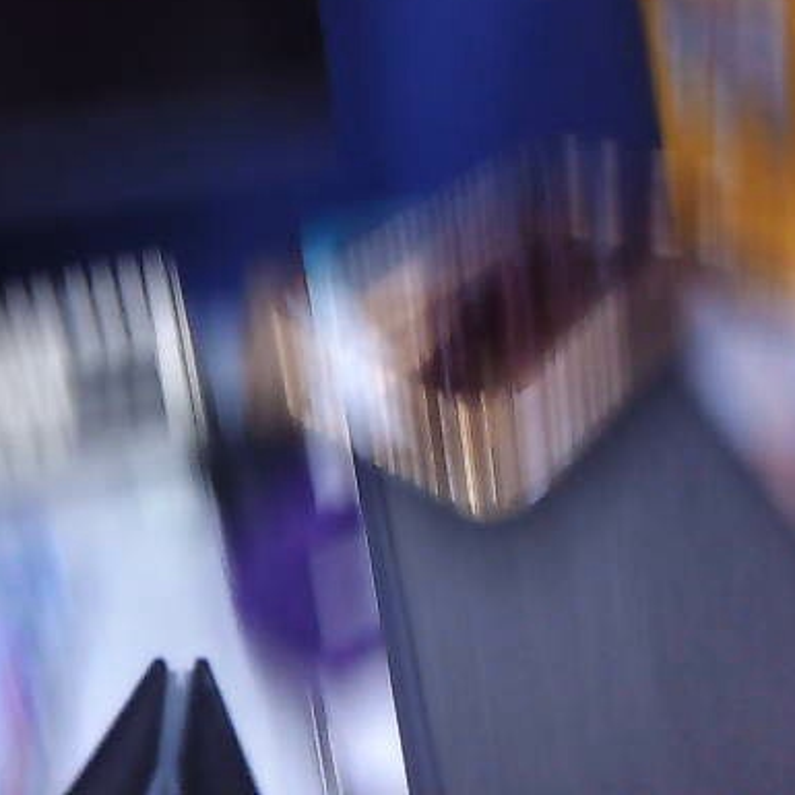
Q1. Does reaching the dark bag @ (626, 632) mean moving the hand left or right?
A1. right

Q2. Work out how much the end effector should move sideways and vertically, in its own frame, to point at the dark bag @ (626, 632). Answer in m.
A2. 0.136 m to the right and 0.201 m down

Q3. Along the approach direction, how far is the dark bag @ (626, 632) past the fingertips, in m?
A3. 0.169 m

